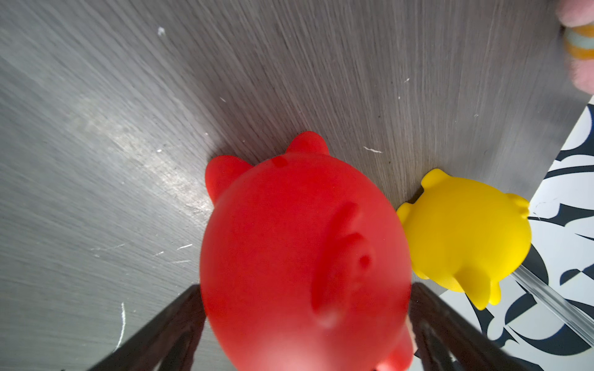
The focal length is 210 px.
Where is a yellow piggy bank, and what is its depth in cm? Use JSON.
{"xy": [465, 223], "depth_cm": 19.0}
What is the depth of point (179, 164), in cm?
12.6
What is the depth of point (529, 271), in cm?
61.4
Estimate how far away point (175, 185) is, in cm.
13.2
